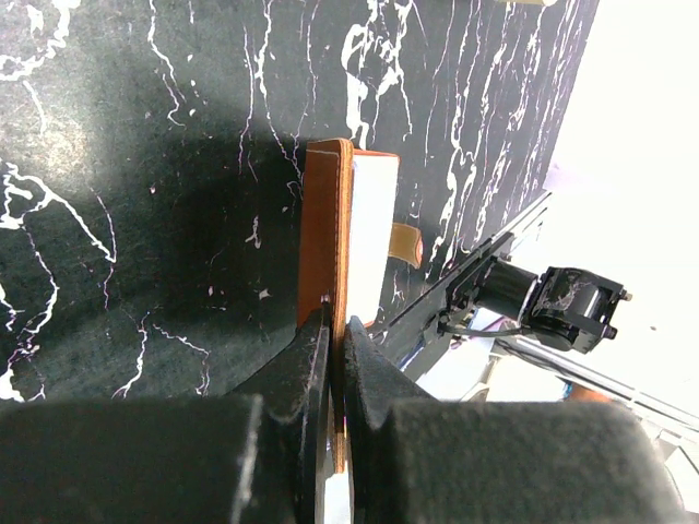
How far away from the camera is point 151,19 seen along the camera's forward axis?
0.12 metres

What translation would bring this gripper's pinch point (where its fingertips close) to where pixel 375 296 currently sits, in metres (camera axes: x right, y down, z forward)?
(0.021, -0.001, 0.095)

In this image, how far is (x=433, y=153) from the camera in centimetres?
30.7

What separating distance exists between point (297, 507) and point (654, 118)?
0.73 meters

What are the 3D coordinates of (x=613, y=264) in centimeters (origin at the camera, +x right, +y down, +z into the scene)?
(44.9, -0.1, 70.1)

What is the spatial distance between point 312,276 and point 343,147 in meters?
0.04

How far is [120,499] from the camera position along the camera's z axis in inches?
1.15

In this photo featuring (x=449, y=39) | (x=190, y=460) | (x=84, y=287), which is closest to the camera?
(x=190, y=460)

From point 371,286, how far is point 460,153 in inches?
6.69

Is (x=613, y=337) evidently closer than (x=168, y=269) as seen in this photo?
No

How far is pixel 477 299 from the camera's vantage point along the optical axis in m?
0.52

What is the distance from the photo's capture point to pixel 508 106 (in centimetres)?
40.3

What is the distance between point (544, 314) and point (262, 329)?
0.37m

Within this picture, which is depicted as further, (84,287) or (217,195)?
(217,195)

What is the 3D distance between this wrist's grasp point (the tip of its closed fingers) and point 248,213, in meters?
0.06

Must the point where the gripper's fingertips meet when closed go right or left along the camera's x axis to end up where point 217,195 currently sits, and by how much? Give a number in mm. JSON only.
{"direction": "left", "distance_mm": 46}

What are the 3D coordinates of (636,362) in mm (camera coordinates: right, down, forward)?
(509, 169, 732)

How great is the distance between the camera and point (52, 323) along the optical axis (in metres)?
0.13

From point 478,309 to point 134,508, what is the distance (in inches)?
23.14

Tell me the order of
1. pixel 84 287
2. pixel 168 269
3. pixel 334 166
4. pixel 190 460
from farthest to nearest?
1. pixel 168 269
2. pixel 84 287
3. pixel 334 166
4. pixel 190 460

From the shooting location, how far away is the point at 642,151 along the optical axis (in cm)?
61.5

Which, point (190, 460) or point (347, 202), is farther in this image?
point (347, 202)

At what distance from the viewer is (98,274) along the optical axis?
13.8cm

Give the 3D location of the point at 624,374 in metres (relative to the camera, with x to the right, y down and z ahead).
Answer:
(0.502, 0.195, 0.752)

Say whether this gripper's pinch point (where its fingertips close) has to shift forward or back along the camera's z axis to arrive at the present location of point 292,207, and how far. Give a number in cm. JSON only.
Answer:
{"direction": "forward", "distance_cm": 5.4}

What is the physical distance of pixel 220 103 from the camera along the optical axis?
0.497 ft

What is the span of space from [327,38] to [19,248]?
0.14 metres
